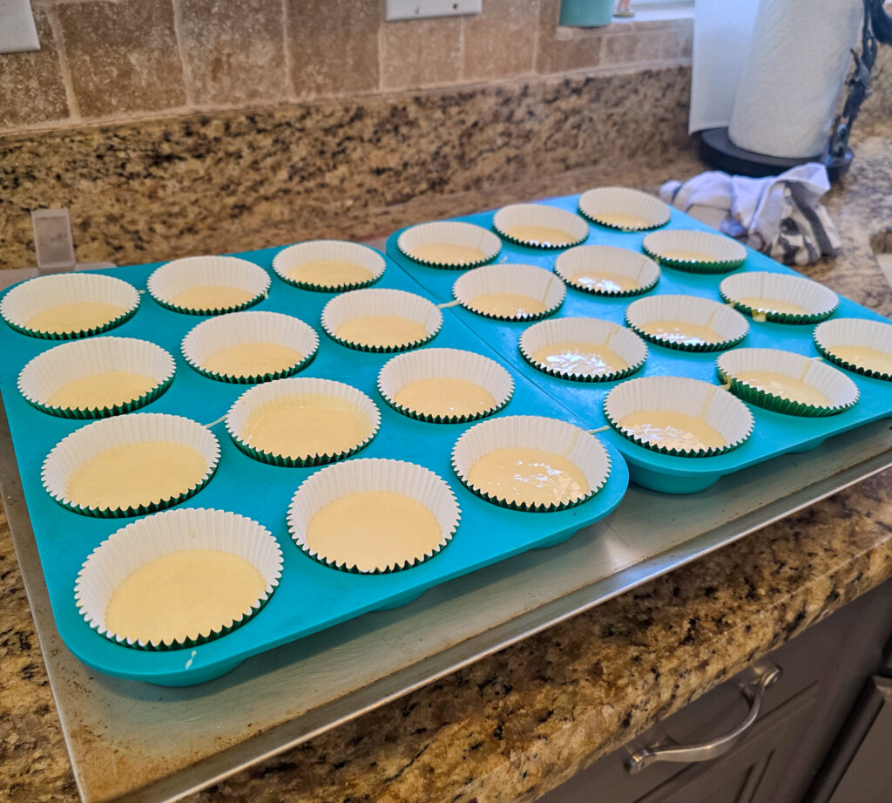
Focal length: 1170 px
- estimated depth of the stainless steel drawer handle: 25 inches
